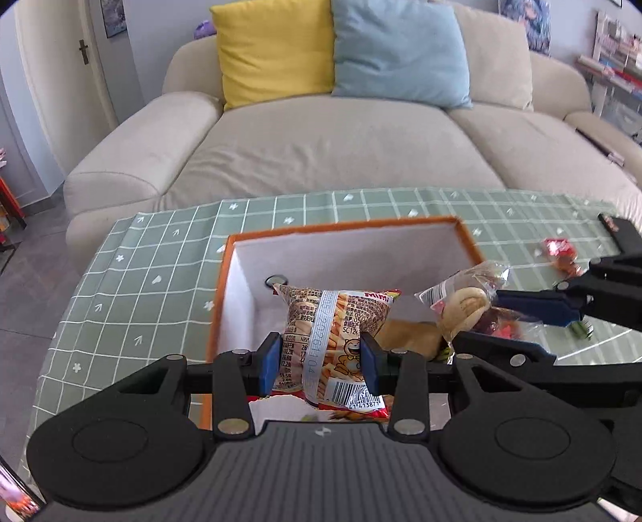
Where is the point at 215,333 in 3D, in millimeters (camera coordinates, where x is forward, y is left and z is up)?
(190, 72, -43)

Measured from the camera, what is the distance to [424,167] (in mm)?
528

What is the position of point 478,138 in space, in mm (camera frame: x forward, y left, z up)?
(638, -397, 332)

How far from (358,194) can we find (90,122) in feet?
8.330

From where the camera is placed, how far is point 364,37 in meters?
0.686

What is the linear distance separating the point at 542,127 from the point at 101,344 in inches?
47.33

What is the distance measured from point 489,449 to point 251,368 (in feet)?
0.267

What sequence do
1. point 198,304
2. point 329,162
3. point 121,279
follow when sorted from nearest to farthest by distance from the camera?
1. point 198,304
2. point 121,279
3. point 329,162

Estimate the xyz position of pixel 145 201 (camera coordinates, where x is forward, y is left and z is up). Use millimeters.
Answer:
(537, 370, 141)

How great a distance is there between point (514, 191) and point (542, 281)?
228 millimetres

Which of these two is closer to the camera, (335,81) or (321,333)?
(321,333)

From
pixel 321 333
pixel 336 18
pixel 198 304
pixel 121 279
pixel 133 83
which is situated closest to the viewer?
pixel 321 333

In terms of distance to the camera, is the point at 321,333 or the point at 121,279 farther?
the point at 121,279

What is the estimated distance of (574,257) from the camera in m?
0.349

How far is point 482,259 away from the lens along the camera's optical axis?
216 mm

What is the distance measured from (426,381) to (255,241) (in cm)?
20.4

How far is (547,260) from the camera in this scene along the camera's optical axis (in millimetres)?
360

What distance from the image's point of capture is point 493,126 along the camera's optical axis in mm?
666

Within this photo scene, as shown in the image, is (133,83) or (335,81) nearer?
(335,81)

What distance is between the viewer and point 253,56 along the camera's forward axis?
750 mm

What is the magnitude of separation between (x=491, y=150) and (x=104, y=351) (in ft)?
2.754

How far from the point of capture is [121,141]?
582 mm

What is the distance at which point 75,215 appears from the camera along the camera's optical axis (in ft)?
1.756
